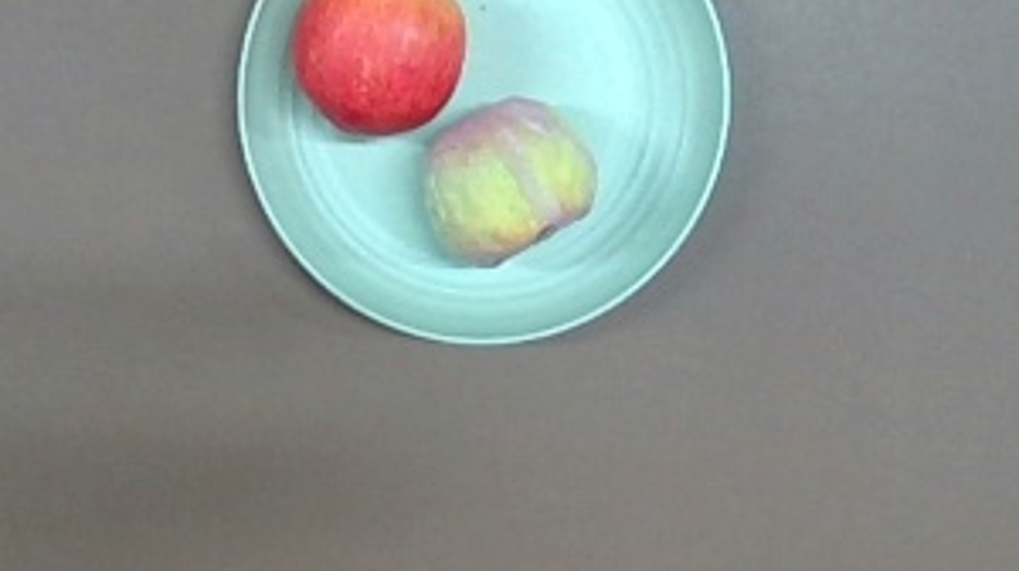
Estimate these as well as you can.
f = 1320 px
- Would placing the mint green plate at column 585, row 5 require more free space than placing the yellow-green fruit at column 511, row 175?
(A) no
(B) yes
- B
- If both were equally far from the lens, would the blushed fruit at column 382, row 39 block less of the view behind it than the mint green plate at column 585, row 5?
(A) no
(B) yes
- B
